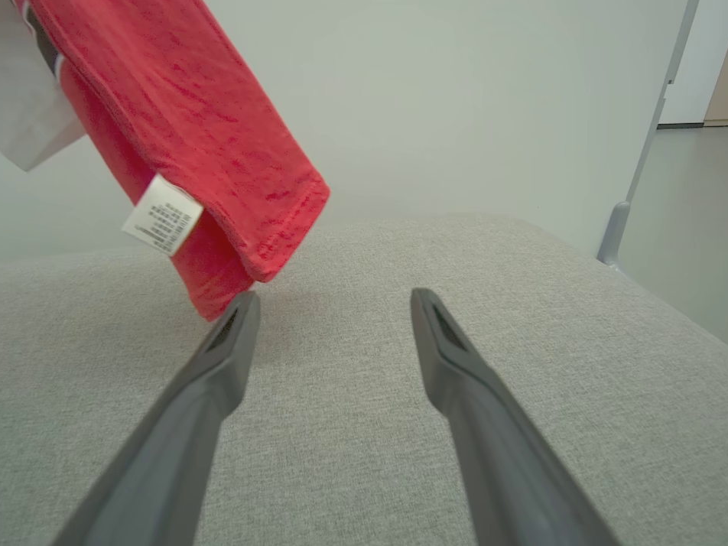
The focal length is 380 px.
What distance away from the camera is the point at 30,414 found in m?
0.219

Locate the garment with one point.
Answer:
(191,143)

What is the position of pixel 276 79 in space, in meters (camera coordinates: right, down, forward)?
(-0.156, -0.347, 0.659)

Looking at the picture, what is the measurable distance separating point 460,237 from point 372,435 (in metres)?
0.301

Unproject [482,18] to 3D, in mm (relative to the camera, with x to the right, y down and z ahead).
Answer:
(212, -455, 691)

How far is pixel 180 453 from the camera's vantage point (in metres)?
0.061

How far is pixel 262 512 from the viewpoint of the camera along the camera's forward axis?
18.5 centimetres

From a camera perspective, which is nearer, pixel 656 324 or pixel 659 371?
pixel 659 371

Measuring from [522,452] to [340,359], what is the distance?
0.215 m

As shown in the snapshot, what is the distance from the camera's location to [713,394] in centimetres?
26.5

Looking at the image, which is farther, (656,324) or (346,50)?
(346,50)

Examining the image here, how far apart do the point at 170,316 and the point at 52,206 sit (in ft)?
1.947

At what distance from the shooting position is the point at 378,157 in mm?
769

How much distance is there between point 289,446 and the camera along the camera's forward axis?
8.44 inches

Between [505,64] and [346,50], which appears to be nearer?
[346,50]

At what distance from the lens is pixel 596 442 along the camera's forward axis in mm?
232

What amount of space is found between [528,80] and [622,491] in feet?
2.489

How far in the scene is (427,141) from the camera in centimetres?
77.5
